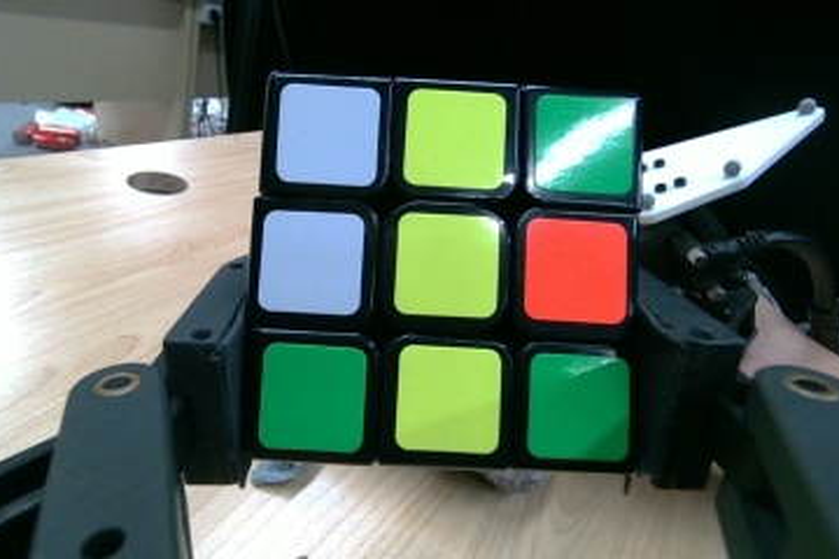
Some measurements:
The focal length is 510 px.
Give me the width of the colourful stickered puzzle cube, please.
[1] 1.6cm
[2] 0.8cm
[3] 6.3cm
[4] 3.2cm
3
Range to the colourful stickered puzzle cube?
[1] 8.3cm
[2] 11.8cm
1
